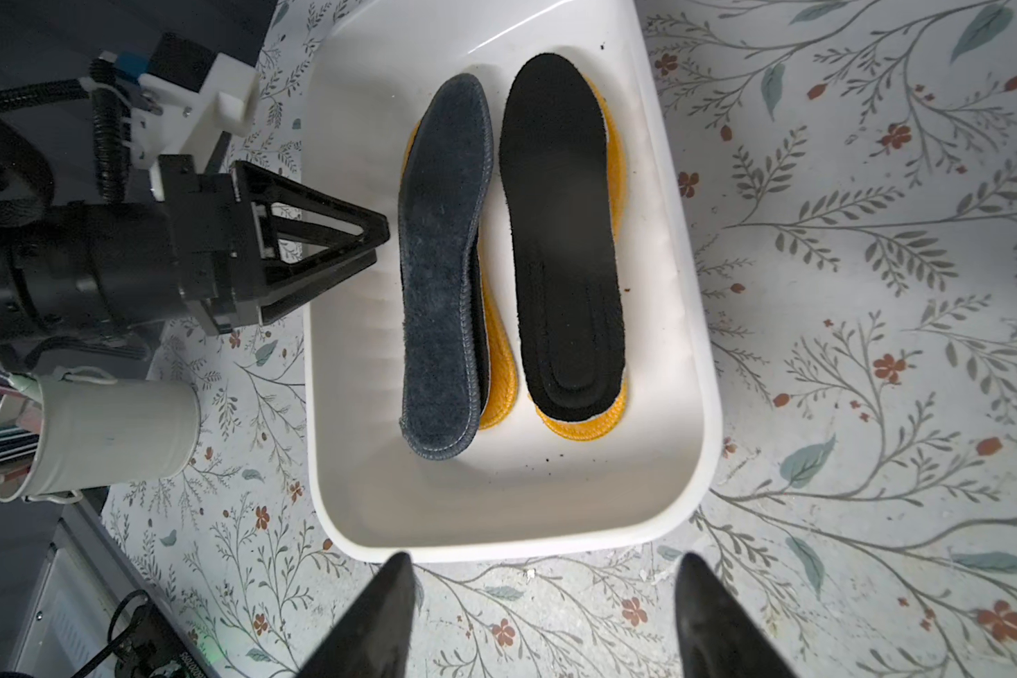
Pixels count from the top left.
### Actual length of the black insole seen at [552, 133], please. (Unit: m)
roughly 0.231 m

